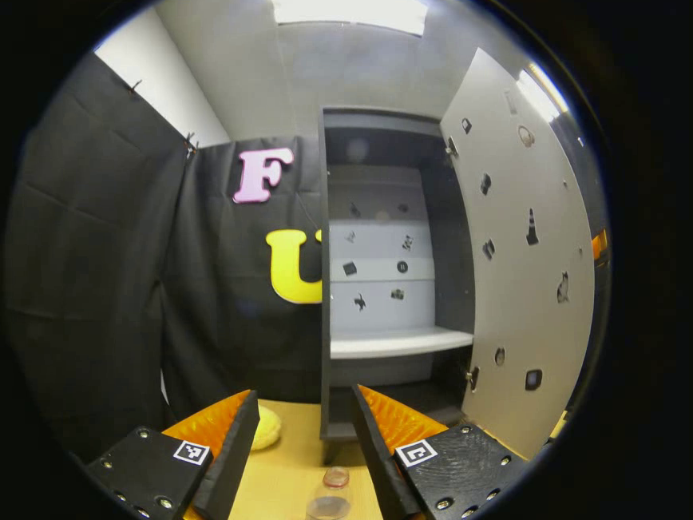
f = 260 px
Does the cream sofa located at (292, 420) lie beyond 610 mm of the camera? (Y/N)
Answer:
Not visible
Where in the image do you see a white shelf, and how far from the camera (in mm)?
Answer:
(397, 343), 519 mm
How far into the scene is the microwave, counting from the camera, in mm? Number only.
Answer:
Not in frame
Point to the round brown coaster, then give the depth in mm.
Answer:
Not visible
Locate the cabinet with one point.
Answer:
(386, 256)
